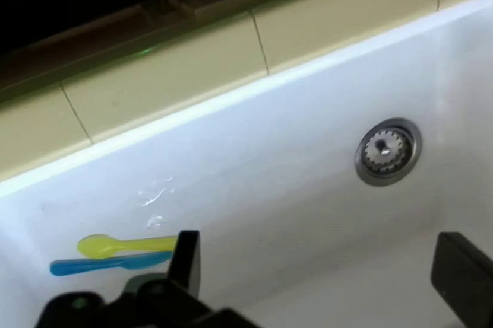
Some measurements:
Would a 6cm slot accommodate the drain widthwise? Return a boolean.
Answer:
False
